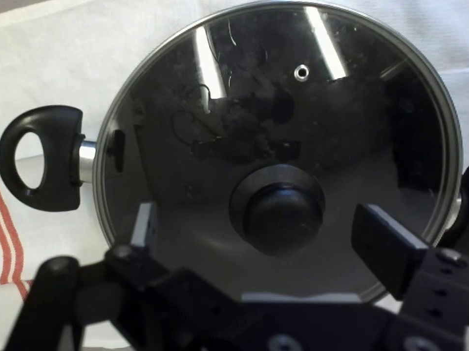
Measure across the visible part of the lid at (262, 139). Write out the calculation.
Real size ~ 23.9 cm
Endpoints: (127, 80), (444, 220)
Size in pixels = sqrt((444 - 127)**2 + (220 - 80)**2) = 347 px
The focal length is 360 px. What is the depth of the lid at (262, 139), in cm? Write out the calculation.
Depth = focal length * real size / size in pixels = 360 * 23.9 / 347 = 24.8 cm
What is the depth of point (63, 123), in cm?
26.4
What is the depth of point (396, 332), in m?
0.077
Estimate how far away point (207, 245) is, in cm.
27.4
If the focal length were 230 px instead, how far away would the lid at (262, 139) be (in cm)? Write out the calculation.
Depth = focal length * real size / size in pixels = 230 * 23.9 / 347 = 15.8 cm
